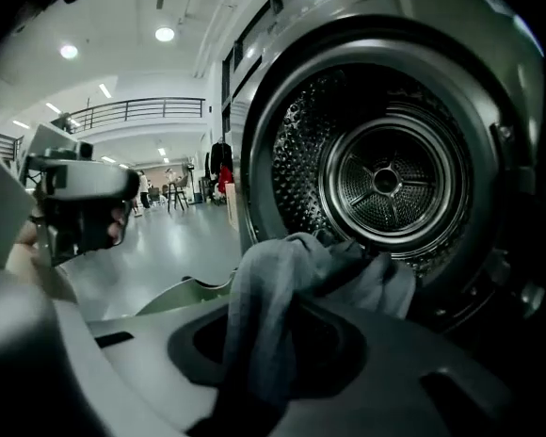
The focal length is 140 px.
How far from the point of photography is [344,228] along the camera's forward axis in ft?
2.044

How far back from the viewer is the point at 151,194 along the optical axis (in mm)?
3763

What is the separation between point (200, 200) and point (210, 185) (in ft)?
3.190

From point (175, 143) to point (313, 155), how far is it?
550.4 cm

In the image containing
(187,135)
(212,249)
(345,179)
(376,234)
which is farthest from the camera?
(187,135)

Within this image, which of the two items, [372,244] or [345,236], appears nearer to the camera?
[372,244]

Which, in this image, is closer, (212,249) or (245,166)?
(245,166)

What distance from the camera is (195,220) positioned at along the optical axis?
1.884m

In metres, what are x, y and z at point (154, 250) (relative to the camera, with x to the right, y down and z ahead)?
(-1.027, 0.279, 0.998)

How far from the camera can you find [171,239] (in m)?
1.239

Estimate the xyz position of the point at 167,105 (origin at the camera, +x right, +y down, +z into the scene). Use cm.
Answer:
(-329.9, -358.9, 312.8)

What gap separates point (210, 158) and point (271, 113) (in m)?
3.124

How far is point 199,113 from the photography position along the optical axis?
12.421 ft

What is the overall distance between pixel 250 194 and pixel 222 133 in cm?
405.9

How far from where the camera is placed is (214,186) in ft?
9.873

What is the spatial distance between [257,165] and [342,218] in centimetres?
48.2

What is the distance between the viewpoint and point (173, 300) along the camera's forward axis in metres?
0.232

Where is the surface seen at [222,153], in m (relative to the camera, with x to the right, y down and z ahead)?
(-1.085, -1.429, 2.831)

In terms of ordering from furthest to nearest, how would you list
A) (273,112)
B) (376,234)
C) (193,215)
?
(193,215)
(376,234)
(273,112)

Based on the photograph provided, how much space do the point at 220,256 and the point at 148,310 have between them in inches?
29.73

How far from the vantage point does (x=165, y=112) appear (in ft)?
10.365

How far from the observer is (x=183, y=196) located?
2.976m

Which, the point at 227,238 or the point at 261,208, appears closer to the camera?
the point at 261,208
